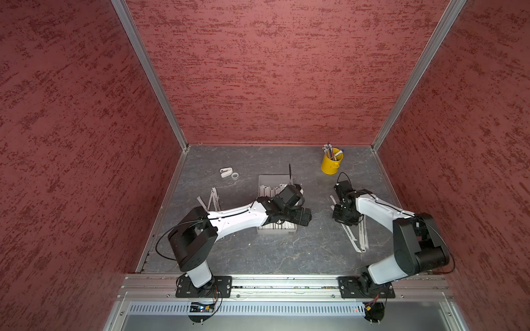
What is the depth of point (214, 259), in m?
0.823
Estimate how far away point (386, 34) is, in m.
0.793
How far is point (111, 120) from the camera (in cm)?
70.1
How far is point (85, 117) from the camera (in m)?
0.600
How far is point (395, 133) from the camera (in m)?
1.088
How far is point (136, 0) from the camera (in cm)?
71.6
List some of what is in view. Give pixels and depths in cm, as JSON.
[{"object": "yellow pen holder cup", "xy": [329, 166], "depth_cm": 105.1}, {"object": "pens in yellow cup", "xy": [327, 147], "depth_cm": 97.8}, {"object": "aluminium front rail", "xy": [429, 286], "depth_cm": 77.5}]
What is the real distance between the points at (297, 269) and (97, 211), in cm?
73.6
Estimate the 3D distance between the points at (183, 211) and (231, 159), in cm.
38.2
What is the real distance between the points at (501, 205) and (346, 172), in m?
0.587
